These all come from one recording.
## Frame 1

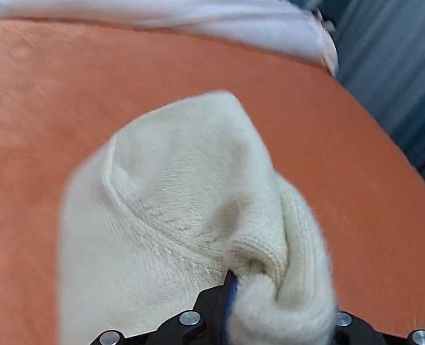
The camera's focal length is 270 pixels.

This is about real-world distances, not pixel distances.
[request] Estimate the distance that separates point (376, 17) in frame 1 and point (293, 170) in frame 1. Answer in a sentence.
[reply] Measured point to point, point (376, 17) in frame 1 and point (293, 170) in frame 1 are 6.3 feet apart.
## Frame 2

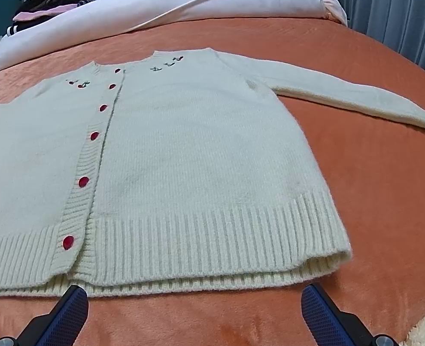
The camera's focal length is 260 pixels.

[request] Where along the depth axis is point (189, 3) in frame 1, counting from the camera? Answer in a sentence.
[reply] The depth at point (189, 3) in frame 1 is 2.9 feet.
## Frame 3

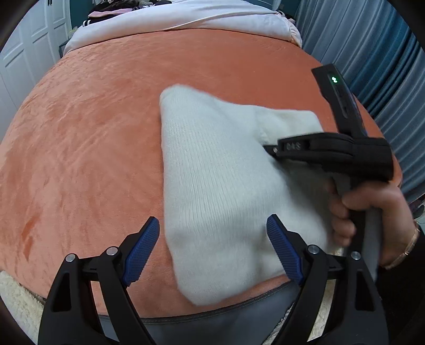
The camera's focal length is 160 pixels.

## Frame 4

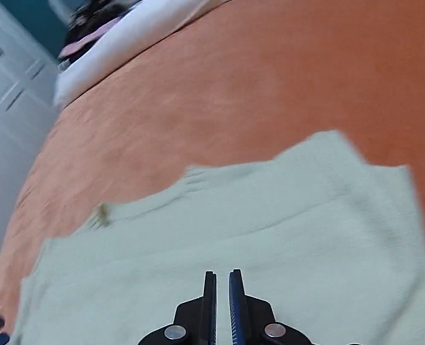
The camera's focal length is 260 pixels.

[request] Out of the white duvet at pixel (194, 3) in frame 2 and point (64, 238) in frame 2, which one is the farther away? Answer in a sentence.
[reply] Comparing point (64, 238) in frame 2 and the white duvet at pixel (194, 3) in frame 2, the more distant object is the white duvet at pixel (194, 3) in frame 2.
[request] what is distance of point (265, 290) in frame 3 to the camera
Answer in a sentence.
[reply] The depth at point (265, 290) in frame 3 is 0.6 feet.
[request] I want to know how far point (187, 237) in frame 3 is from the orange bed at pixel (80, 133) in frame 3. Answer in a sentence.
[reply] The vector from point (187, 237) in frame 3 to the orange bed at pixel (80, 133) in frame 3 has a length of 0.9 feet.
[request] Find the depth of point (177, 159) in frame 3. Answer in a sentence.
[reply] The picture puts point (177, 159) in frame 3 at a depth of 0.6 feet.
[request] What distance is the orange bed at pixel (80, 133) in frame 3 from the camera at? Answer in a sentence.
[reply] The camera sees the orange bed at pixel (80, 133) in frame 3 at a depth of 0.7 feet.
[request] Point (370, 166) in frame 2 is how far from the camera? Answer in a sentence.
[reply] Seen from the camera, point (370, 166) in frame 2 lies at a depth of 1.0 feet.
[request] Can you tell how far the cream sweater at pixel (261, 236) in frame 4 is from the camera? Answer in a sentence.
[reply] The cream sweater at pixel (261, 236) in frame 4 appears at a camera distance of 0.6 feet.
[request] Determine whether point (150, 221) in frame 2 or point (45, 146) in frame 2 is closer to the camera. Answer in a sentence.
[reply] Comparing point (150, 221) in frame 2 and point (45, 146) in frame 2, the smaller distance from the camera belongs to point (150, 221) in frame 2.
